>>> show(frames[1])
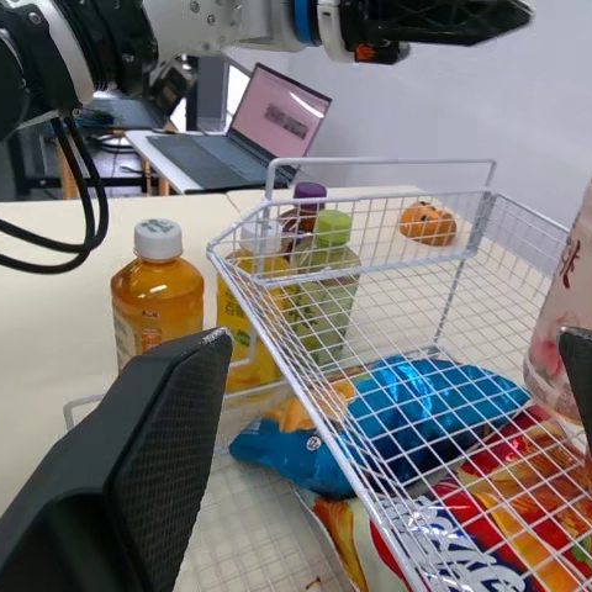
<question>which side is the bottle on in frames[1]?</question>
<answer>left</answer>
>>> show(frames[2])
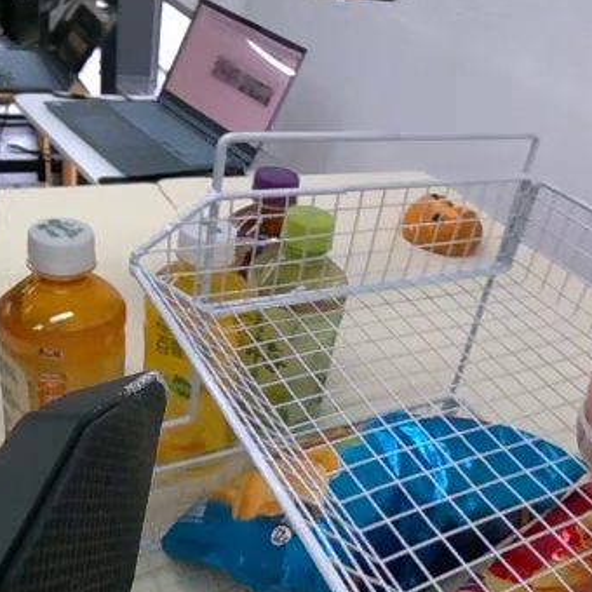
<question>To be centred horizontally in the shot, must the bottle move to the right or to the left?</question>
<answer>right</answer>
